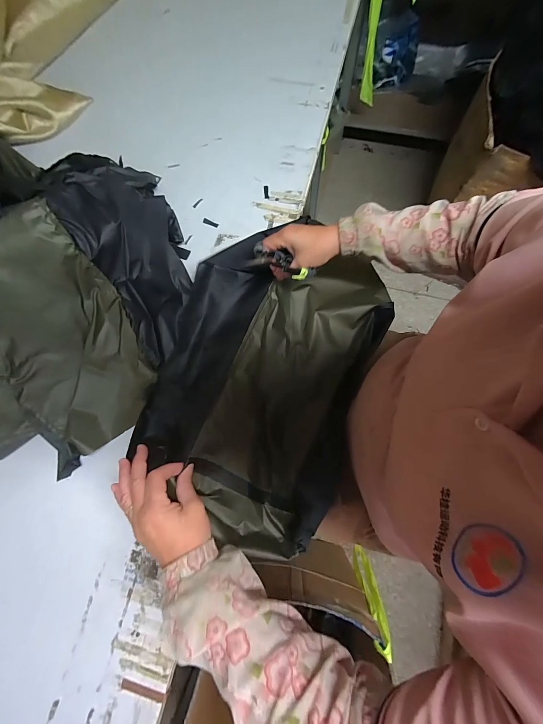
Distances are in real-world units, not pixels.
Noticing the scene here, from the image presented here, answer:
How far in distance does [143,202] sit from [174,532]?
0.495 metres

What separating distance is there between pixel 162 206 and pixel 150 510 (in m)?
0.501

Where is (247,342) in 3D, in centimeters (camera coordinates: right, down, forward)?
(-3.7, -3.1, 43.9)

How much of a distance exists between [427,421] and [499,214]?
0.255m

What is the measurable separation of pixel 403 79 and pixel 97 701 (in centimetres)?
230.8

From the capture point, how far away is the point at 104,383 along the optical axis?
0.483 meters

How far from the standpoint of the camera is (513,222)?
0.292 m

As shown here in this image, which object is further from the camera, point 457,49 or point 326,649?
point 457,49

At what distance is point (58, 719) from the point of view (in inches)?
14.86

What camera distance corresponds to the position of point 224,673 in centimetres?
25.2

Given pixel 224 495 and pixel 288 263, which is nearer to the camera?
pixel 224 495

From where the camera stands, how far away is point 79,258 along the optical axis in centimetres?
41.5

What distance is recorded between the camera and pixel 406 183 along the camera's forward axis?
1.555 metres

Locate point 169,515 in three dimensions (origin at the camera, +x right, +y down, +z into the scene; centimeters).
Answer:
(-10.9, 16.4, 30.4)

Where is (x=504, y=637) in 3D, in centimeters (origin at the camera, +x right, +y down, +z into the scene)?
(14.4, 17.1, 17.6)

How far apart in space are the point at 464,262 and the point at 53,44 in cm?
124.9

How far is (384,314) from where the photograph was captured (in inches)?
19.31

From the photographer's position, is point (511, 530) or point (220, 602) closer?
point (511, 530)

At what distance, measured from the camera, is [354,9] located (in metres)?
0.741

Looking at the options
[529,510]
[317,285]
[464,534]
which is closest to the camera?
[529,510]

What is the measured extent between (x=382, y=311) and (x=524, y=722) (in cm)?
44.3

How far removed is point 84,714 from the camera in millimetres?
380

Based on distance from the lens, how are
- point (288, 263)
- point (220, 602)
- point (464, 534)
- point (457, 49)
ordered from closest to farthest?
point (464, 534)
point (220, 602)
point (288, 263)
point (457, 49)
